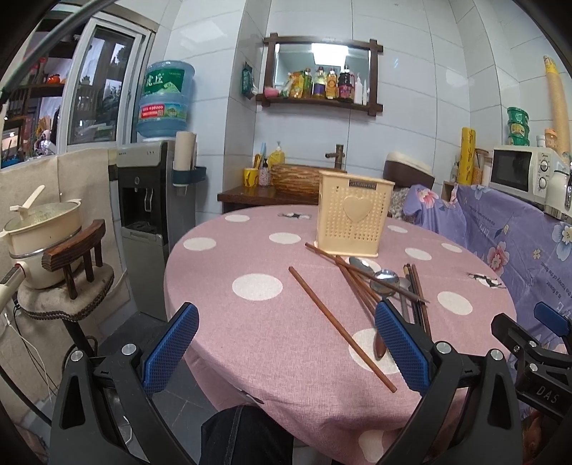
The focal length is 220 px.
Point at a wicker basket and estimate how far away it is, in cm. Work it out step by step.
Location: (299, 180)
Endpoints: (306, 195), (309, 166)
Size in pixels = √((309 − 306)² + (195 − 166)²) = 29 px
True size ≈ 13.0 cm
Depth = focal length × true size ÷ size in pixels = 220 × 13.0 ÷ 29 = 98.6 cm
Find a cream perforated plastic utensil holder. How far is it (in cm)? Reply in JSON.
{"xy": [352, 204], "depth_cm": 38.6}
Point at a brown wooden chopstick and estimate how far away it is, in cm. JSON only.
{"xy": [306, 288], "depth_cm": 30.3}
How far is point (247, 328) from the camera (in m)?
0.22
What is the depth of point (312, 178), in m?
0.91
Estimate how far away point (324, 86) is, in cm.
104.4
